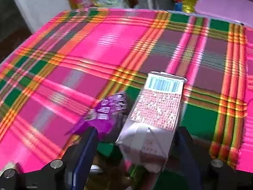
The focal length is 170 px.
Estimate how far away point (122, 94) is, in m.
0.159
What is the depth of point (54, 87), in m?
0.238
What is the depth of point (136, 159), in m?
0.118
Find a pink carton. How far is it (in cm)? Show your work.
Pixel: (157, 114)
Opposite edges: (131, 109), (176, 129)
Size in the image = √((176 - 131)² + (129 - 109)²) = 49 px
Actual size ≈ 3.6 cm
Depth = focal length · actual size / size in the image = 170 · 3.6 / 49 = 12.5 cm
